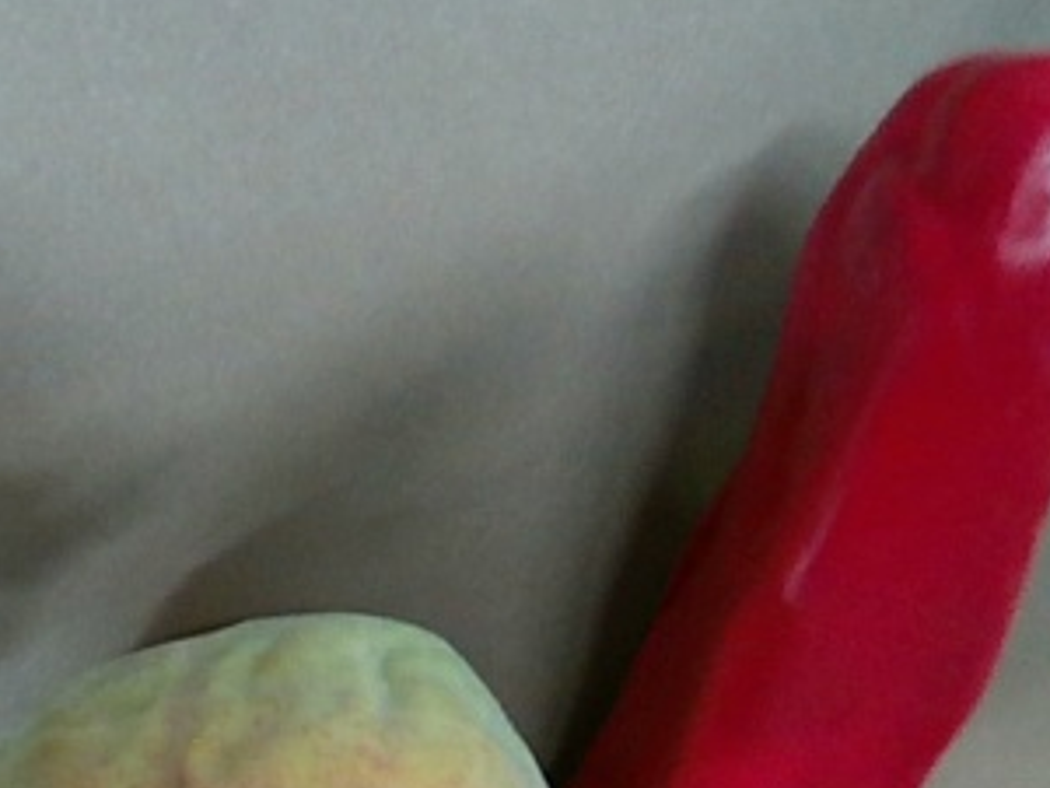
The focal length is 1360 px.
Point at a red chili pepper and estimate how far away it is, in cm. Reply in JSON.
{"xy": [817, 653], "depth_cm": 14.2}
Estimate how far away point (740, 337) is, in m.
0.17
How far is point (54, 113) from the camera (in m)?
0.15
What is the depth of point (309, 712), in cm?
13.6
